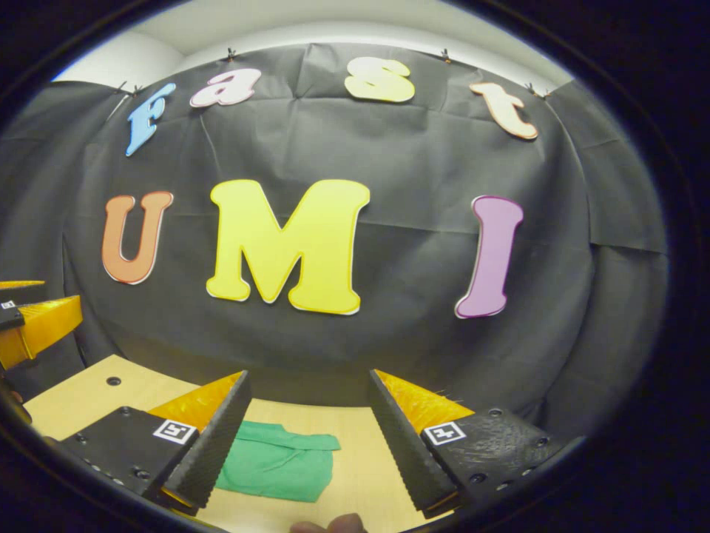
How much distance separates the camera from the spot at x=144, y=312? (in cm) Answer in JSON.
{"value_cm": 43.8}
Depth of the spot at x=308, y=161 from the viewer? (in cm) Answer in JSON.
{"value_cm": 46.3}
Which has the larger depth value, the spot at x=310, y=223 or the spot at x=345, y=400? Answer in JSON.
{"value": "spot at x=345, y=400"}
